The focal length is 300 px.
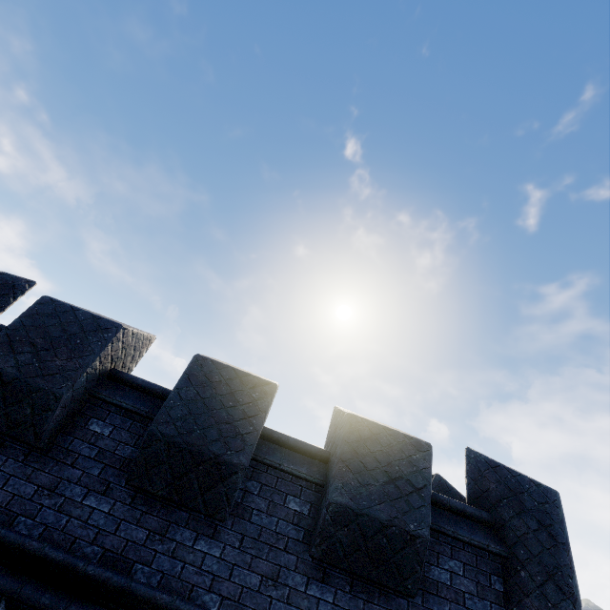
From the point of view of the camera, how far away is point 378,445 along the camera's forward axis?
4410 mm

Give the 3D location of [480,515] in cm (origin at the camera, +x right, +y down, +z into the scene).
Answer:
(266, 318, 461)

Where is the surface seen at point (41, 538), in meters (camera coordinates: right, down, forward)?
(-3.06, 2.72, 3.54)

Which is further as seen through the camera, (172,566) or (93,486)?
(93,486)

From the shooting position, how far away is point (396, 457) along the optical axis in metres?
4.37

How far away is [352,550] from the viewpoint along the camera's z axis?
3.77m

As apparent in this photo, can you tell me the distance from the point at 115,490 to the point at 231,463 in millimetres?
1530

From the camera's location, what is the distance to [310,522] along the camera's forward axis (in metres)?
4.13

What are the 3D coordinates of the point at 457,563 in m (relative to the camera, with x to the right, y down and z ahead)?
(2.10, 3.55, 4.19)

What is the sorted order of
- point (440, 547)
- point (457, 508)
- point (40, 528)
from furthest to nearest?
point (457, 508), point (440, 547), point (40, 528)

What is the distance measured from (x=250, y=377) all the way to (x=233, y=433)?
809 mm

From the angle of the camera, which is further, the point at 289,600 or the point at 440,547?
the point at 440,547

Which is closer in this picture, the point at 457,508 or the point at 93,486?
the point at 93,486

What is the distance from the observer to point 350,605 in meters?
3.72

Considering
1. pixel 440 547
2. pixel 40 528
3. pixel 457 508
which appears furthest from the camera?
pixel 457 508

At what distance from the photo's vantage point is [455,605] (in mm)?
3922

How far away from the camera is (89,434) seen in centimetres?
422

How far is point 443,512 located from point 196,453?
374cm

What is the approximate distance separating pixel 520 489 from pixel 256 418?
4.22 metres

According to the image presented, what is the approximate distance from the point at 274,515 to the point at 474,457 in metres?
3.56

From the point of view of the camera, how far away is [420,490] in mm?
4172

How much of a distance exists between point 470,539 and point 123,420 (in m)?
5.22

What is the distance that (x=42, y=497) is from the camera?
148 inches
